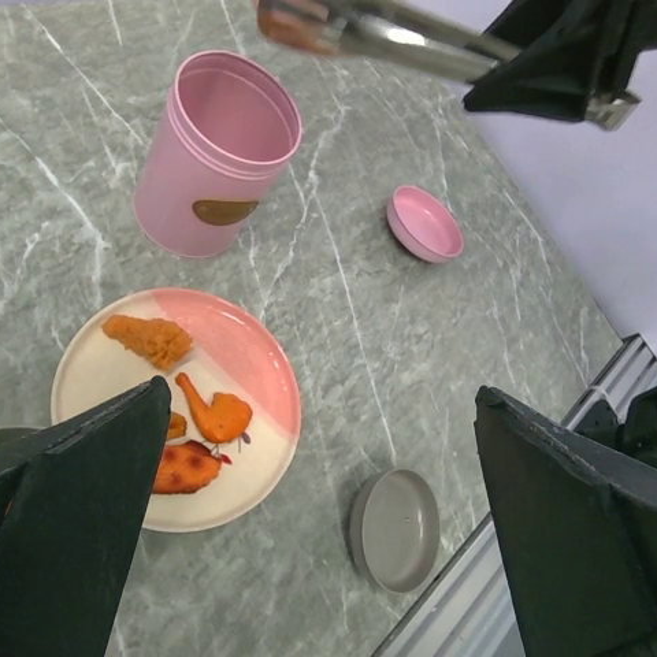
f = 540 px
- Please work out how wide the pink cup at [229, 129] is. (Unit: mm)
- 97 mm
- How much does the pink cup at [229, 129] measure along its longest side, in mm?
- 183 mm
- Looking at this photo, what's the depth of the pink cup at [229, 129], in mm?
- 490 mm
